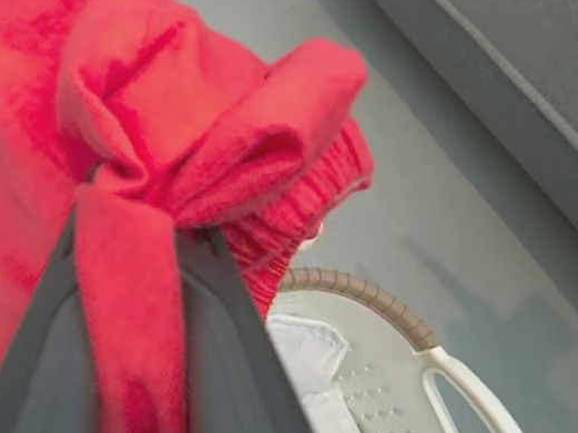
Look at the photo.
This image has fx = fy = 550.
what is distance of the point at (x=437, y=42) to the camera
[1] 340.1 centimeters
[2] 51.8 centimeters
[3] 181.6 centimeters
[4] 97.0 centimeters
[2] 51.8 centimeters
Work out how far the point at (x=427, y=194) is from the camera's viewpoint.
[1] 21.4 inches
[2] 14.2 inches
[1] 21.4 inches
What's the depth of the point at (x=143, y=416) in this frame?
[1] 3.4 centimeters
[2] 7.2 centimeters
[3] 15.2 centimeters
[2] 7.2 centimeters
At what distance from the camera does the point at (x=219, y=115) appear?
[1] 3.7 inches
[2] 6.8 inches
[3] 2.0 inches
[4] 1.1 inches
[1] 3.7 inches
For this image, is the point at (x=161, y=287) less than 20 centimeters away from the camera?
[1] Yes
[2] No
[1] Yes
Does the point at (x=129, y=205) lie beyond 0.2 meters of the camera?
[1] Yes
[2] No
[2] No
